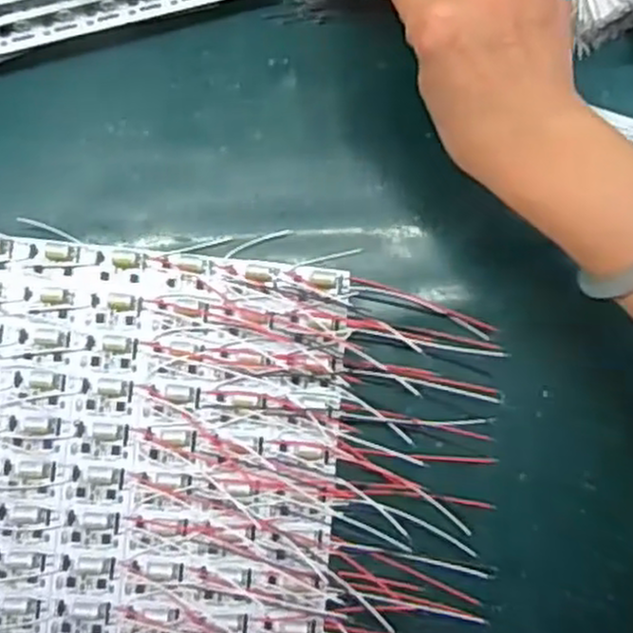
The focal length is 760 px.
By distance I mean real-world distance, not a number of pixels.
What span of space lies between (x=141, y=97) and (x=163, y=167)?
0.041 metres

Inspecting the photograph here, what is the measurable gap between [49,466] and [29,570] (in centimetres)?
5.4

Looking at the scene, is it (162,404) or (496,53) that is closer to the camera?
(496,53)

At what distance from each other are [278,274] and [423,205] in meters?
0.087

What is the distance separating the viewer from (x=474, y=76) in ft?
1.132

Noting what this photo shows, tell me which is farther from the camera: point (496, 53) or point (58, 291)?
point (58, 291)

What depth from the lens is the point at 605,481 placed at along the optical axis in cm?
42.2

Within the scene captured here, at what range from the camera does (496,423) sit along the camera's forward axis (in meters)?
0.414

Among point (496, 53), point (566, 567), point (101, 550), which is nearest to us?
point (496, 53)

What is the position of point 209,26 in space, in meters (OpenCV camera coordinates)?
(-0.060, -0.161, 0.418)

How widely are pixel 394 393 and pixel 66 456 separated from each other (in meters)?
0.174

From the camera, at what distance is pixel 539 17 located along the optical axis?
1.113ft

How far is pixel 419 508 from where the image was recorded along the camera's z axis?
40.0 centimetres

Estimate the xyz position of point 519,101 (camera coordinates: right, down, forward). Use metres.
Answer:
(0.088, -0.095, 0.347)

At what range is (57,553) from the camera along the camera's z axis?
14.70 inches

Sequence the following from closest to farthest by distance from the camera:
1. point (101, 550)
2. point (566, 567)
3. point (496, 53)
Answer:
point (496, 53) < point (101, 550) < point (566, 567)

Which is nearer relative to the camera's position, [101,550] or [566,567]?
[101,550]

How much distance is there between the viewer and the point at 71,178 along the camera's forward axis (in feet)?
1.287

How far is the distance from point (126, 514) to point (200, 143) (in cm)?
20.0

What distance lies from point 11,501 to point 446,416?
0.231 meters

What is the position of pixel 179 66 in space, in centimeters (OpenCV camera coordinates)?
(-7.6, -13.7, 41.1)

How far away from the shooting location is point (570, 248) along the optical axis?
14.51 inches

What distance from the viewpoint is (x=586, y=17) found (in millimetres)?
423
